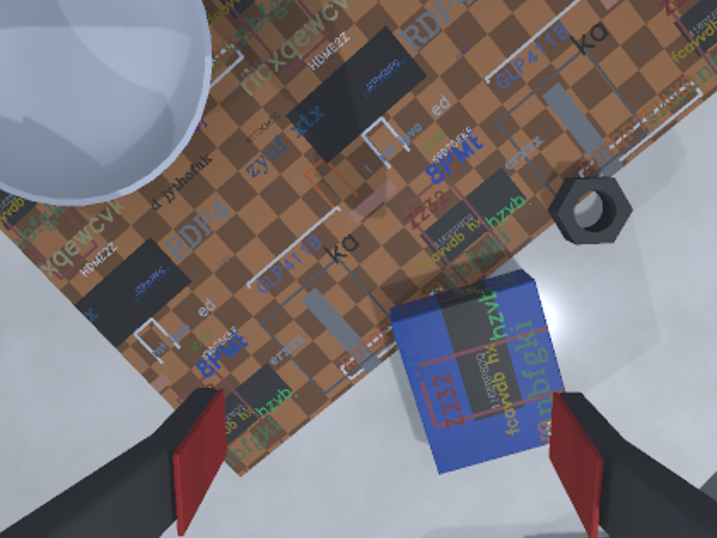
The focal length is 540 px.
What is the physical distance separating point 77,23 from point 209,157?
0.088 metres

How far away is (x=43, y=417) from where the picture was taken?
1.031ft

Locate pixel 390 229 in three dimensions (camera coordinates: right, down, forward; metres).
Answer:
(0.017, -0.021, 0.280)

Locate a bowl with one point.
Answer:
(57, 43)

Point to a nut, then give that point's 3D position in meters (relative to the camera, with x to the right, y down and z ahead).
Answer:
(606, 219), at (0.125, -0.025, 0.262)

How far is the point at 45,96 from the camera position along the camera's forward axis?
0.272 meters

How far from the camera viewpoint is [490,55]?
258mm

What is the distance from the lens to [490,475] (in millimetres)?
306

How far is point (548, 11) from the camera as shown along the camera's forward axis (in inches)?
9.92

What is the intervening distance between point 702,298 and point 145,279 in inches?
11.67

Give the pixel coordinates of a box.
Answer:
(480, 369)

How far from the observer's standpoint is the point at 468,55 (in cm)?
25.9

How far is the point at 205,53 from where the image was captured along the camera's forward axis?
23.4cm

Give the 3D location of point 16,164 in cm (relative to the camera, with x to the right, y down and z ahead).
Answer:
(-16.2, -5.0, 26.3)

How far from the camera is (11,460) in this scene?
1.053 ft
